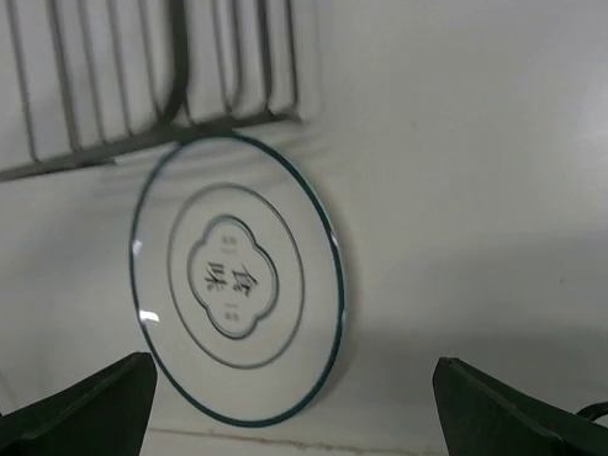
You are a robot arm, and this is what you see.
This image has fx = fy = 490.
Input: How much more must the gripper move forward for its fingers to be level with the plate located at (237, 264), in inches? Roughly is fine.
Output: Close to 5 in.
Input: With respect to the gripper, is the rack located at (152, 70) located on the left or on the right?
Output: Looks like left.
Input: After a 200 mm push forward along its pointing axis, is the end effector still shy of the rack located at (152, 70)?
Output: Yep.
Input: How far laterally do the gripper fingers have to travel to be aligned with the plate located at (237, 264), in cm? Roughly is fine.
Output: 4 cm to the left to line up with the plate located at (237, 264).
